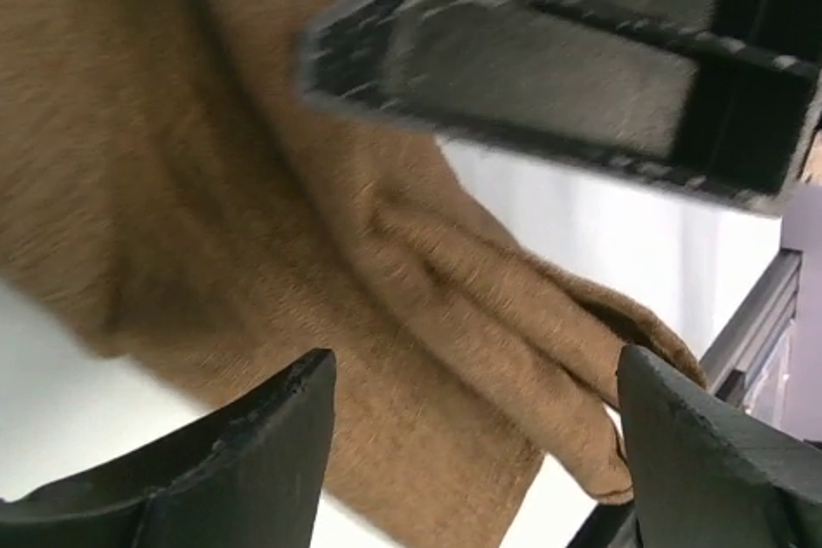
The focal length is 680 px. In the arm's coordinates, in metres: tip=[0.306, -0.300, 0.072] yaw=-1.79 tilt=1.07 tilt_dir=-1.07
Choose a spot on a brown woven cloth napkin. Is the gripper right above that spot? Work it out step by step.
Brown woven cloth napkin: pixel (127, 160)
Where the gripper would land: (315, 312)
Offset right in the image ≈ -0.043 m
Offset up in the image ≈ 0.044 m
Image right, in the arm's axes = (cos(yaw), sin(yaw)) = (cos(-1.79), sin(-1.79)) = (-0.217, -0.976)
Image up, in the arm's axes = (-sin(yaw), cos(yaw)) = (0.976, -0.217)
Move = offset right * image right + offset up * image up = -0.043 * (-0.217, -0.976) + 0.044 * (0.976, -0.217) = (0.052, 0.032) m
Goal = tip + move = (0.306, -0.300) + (0.052, 0.032) = (0.358, -0.268) m
Distance to move = sqrt(0.052^2 + 0.032^2) = 0.061 m
Lined up (within 0.02 m)? 0.061 >= 0.02, so no
